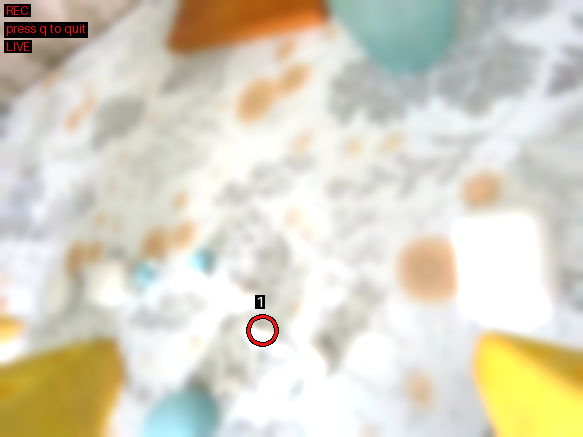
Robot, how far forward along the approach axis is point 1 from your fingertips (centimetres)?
12.1 cm
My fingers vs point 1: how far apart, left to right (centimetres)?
left: 2.2 cm
